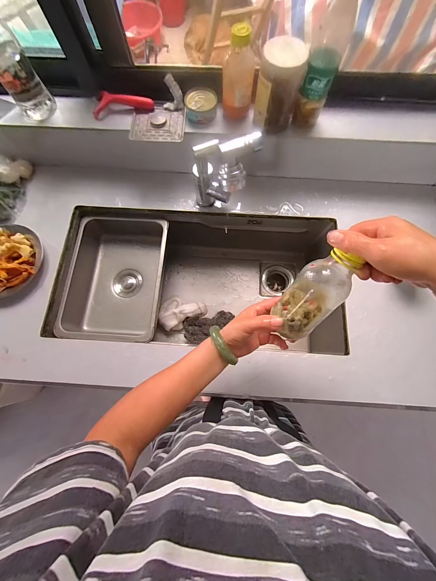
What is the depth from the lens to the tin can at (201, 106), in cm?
53.1
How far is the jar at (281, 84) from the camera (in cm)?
47.3
